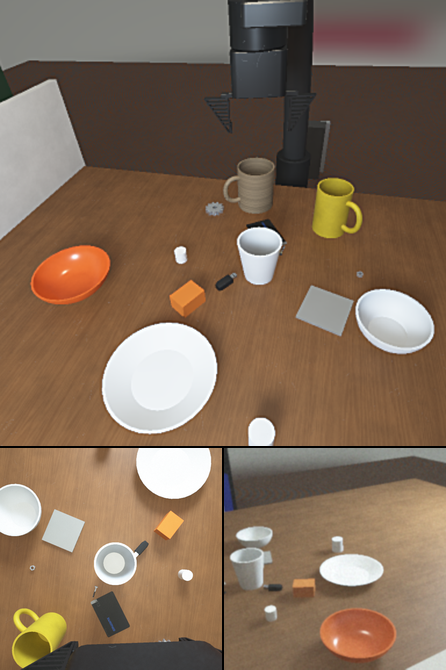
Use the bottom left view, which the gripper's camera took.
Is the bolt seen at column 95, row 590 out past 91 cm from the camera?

no

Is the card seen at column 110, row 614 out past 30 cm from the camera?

yes

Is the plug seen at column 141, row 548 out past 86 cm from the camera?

no

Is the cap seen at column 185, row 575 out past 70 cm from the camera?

no

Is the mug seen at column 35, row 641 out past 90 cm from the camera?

no

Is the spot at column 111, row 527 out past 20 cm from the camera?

yes

